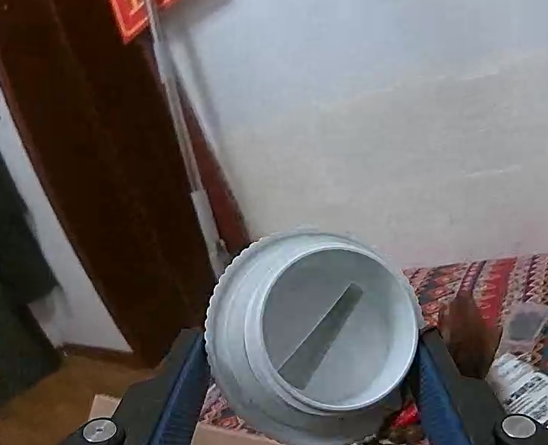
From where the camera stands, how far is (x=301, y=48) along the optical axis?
2.754ft

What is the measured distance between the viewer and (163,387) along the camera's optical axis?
0.289 ft

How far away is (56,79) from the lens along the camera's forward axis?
65.64 inches

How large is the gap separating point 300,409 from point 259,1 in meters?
0.885

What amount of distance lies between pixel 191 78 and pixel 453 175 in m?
0.629

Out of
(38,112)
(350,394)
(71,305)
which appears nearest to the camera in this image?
(350,394)

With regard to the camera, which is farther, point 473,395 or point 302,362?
point 302,362

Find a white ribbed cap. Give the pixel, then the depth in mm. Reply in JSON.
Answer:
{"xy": [316, 349], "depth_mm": 112}

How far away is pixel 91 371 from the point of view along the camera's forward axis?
2156mm

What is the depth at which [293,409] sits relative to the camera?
0.101 m

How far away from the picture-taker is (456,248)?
834 mm

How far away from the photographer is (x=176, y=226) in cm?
191.7

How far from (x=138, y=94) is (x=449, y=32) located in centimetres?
146.7

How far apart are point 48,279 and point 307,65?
5.890ft

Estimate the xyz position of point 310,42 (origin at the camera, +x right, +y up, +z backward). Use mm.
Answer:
(64, 342, -822)

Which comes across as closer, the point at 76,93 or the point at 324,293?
the point at 324,293

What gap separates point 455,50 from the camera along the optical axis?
2.208 ft

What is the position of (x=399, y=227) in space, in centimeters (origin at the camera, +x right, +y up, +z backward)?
(24.9, -1.0, -89.1)
